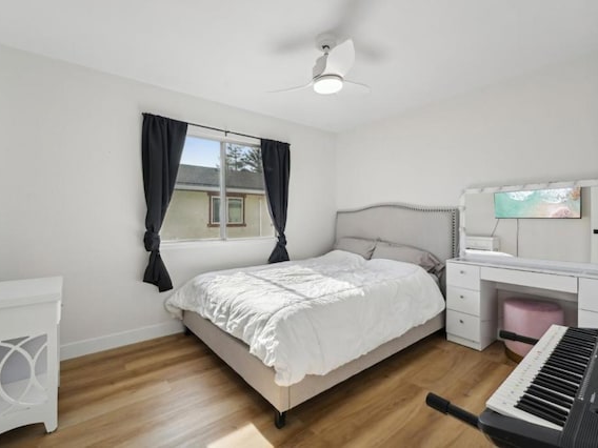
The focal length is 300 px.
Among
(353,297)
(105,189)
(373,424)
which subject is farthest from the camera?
(105,189)

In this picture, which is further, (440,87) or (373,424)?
(440,87)

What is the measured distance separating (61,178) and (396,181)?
137 inches

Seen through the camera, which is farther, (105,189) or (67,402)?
(105,189)

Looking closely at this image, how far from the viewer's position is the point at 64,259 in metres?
2.58

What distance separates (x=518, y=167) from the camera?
2.77 m

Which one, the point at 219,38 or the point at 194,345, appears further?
the point at 194,345

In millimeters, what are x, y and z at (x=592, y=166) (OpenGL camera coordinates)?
(2407, 470, -2386)

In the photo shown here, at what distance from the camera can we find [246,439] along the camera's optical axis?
65.2 inches

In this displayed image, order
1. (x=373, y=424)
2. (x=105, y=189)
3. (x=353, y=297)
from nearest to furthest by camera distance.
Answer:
(x=373, y=424) < (x=353, y=297) < (x=105, y=189)

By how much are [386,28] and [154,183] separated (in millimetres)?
2417

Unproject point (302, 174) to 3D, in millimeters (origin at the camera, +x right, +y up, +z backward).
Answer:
(56, 713, -4226)

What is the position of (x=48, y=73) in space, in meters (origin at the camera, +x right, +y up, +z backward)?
(-2.08, 1.26, -2.50)

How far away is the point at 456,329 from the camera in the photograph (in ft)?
9.30

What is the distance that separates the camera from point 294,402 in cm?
175

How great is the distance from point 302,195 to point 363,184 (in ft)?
2.89

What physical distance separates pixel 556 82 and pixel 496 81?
480 mm

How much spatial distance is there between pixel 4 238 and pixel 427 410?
3.33 meters

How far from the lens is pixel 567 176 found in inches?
98.2

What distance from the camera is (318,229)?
442 cm

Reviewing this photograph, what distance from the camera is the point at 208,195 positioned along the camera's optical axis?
3.49 metres

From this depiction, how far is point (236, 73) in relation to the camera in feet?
8.99

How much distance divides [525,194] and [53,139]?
4.16 meters
